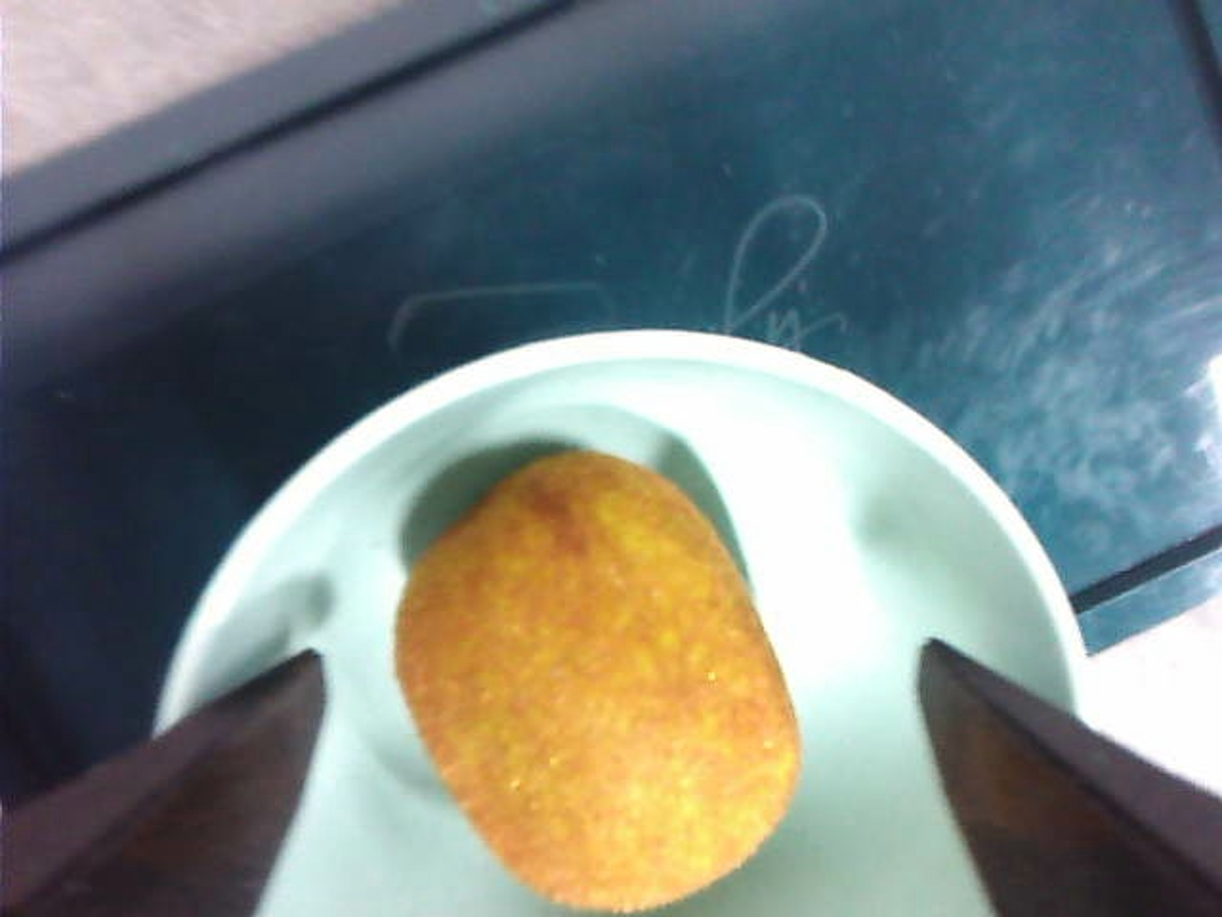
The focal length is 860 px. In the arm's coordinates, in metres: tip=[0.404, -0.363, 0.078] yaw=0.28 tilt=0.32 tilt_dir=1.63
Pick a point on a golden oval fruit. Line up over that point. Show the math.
Golden oval fruit: at (594, 677)
Where the gripper would land: (632, 668)
Gap right in the picture ≈ -0.006 m
Gap up in the picture ≈ 0.000 m
Picture right, in the arm's axes = (cos(yaw), sin(yaw)) = (cos(0.28), sin(0.28)) = (0.961, 0.276)
Picture up, in the arm's axes = (-sin(yaw), cos(yaw)) = (-0.276, 0.961)
Move = gap right × picture right + gap up × picture up = -0.006 × (0.961, 0.276) + 0.000 × (-0.276, 0.961) = (-0.006, -0.002) m
New position = tip + move = (0.404, -0.363) + (-0.006, -0.002) = (0.398, -0.365) m
Length of the move = √((-0.006)² + (-0.002)²) = 0.006 m
Lined up before moving (within 0.02 m)? 0.006 < 0.02, so yes
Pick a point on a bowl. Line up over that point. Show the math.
Bowl: at (898, 554)
Where the gripper would land: (632, 668)
Gap right in the picture ≈ 0.048 m
Gap up in the picture ≈ 0.012 m
Picture right, in the arm's axes = (cos(yaw), sin(yaw)) = (cos(0.28), sin(0.28)) = (0.961, 0.276)
Picture up, in the arm's axes = (-sin(yaw), cos(yaw)) = (-0.276, 0.961)
Move = gap right × picture right + gap up × picture up = 0.048 × (0.961, 0.276) + 0.012 × (-0.276, 0.961) = (0.043, 0.025) m
New position = tip + move = (0.404, -0.363) + (0.043, 0.025) = (0.447, -0.338) m
Length of the move = √(0.043² + 0.025²) = 0.050 m
Lined up before moving (within 0.02 m)? 0.050 ≥ 0.02, so no
